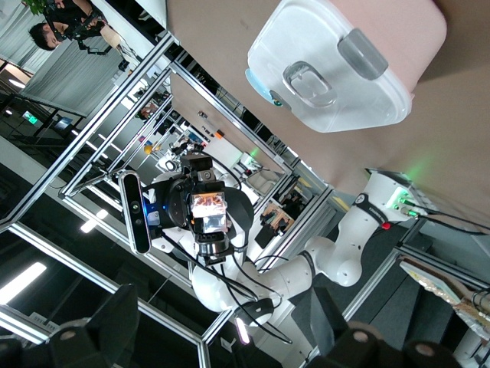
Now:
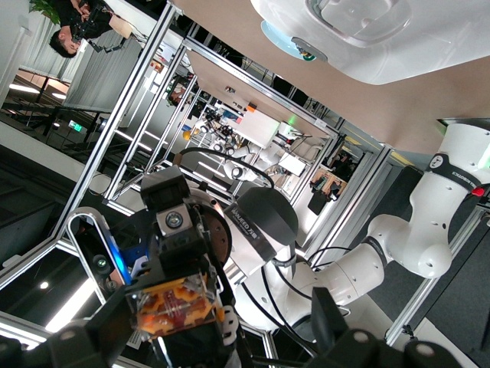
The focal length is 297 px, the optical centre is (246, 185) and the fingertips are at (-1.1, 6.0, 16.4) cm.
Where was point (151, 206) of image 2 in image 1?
[192, 168]
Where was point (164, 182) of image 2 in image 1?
[201, 158]
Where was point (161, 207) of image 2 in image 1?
[199, 169]
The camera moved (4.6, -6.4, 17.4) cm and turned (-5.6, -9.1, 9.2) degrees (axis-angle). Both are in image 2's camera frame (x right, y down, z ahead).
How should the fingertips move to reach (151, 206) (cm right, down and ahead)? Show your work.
In image 1: (192, 168)
Lens distortion: small
Corrected for the turn = (192, 168) rotated by (5.6, 9.1, -9.2) degrees = (235, 144)
Shift in x = 235 - 151 = 84 px
Pixels from centre = 235 - 246 = -11 px
Depth = (focal length * move right - pixels from centre * move ahead) / shift = (297 * 4.6 - (-11) * 17.4) / 84 = (1366.2 - (-191.4)) / 84 = 1557.6 / 84 = 18.5 cm
Right of the camera = (x - centre x) * depth / focal length = (151 - 246) * 18.5 / 297 = -5.9 cm
Down from the camera = (y - centre y) * depth / focal length = (206 - 185) * 18.5 / 297 = 1.3 cm
From the fingertips = (right, down, depth) - fingertips = (-5.9, 1.3, 18.5) - (-1.1, 6.0, 16.4) = (-4.8, -4.7, 2.1) cm
Between the fingers? no
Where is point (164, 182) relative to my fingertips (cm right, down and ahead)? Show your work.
In image 1: (201, 158)
Lens distortion: small
Corrected for the turn = (201, 158) rotated by (5.6, 9.1, -9.2) degrees = (242, 133)
Shift in x = 242 - 164 = 78 px
Pixels from centre = 242 - 246 = -4 px
Depth = (focal length * move right - pixels from centre * move ahead) / shift = (297 * 4.6 - (-4) * 17.4) / 78 = (1366.2 - (-69.6)) / 78 = 1435.8 / 78 = 18.4 cm
Right of the camera = (x - centre x) * depth / focal length = (164 - 246) * 18.4 / 297 = -5.1 cm
Down from the camera = (y - centre y) * depth / focal length = (182 - 185) * 18.4 / 297 = -0.2 cm
From the fingertips = (right, down, depth) - fingertips = (-5.1, -0.2, 18.4) - (-1.1, 6.0, 16.4) = (-4.0, -6.2, 2.0) cm
Between the fingers? no
